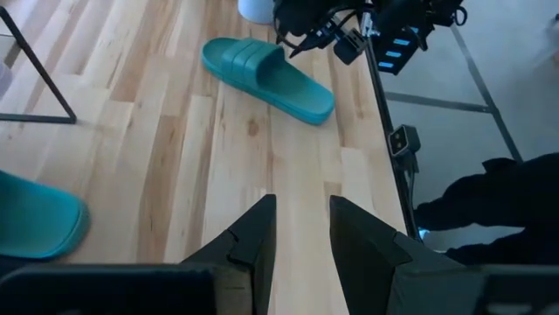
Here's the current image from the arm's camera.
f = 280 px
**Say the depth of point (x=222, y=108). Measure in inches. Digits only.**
19.6

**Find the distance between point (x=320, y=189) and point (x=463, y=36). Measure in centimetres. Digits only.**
251.3

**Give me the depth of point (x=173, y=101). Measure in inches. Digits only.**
19.0

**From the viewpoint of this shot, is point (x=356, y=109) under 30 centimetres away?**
no

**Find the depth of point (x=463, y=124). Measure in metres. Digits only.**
1.764

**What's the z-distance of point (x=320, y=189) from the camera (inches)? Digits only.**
18.3

